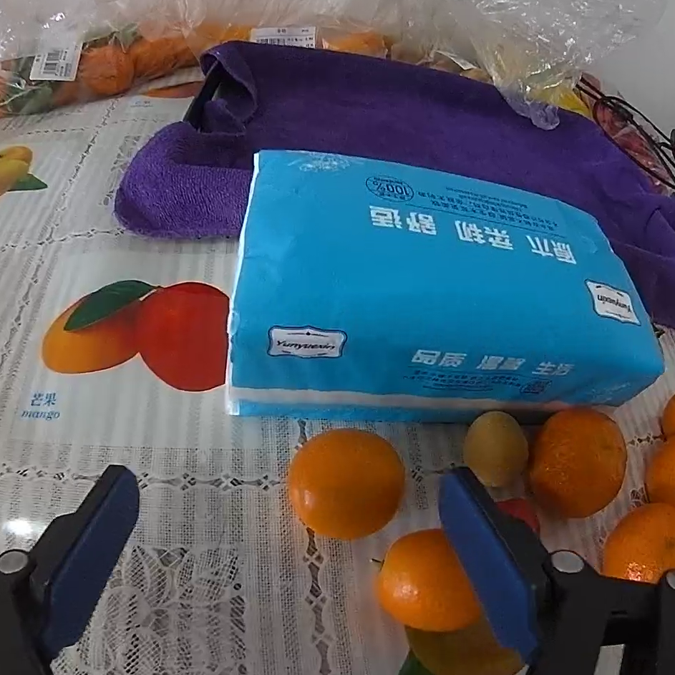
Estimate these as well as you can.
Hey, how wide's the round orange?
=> 3.5cm
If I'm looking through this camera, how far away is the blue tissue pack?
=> 11.5cm
